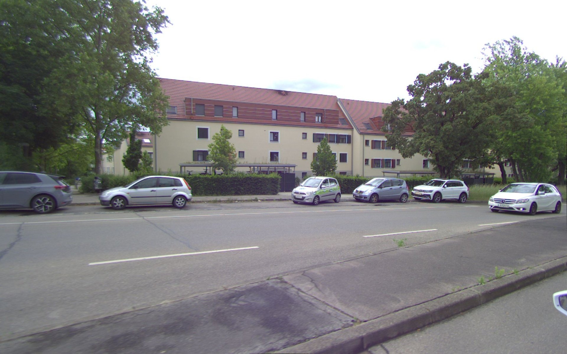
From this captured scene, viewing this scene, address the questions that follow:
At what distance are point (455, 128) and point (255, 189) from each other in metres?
18.9

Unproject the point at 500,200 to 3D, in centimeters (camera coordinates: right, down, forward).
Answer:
(1090, 102, 1474)

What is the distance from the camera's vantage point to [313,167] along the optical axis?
3507 centimetres

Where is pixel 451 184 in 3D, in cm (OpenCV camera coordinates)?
(1212, 35, 2125)

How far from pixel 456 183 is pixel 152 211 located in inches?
806

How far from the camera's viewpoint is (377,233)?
7838 millimetres

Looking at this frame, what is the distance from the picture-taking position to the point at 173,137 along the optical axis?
36.2 m

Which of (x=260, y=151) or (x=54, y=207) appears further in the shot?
(x=260, y=151)

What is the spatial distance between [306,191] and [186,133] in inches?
999

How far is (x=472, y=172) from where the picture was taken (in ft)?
143

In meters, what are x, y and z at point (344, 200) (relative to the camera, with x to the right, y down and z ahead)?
(3.59, 1.27, 17.89)

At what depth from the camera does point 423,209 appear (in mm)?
14236

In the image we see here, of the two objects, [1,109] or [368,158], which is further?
[368,158]

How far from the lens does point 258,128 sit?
40.2 metres

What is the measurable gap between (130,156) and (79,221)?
120 feet

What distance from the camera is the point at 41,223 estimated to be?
8.37 metres

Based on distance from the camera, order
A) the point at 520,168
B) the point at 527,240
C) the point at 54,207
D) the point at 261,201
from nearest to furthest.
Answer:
1. the point at 527,240
2. the point at 54,207
3. the point at 261,201
4. the point at 520,168

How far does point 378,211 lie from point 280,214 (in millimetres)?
4520

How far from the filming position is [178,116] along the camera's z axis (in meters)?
36.2

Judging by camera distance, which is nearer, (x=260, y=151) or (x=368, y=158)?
(x=260, y=151)

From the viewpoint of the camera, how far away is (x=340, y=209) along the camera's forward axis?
514 inches

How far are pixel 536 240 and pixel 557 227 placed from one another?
10.0 ft

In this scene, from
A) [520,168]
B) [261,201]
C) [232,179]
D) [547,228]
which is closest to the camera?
[547,228]
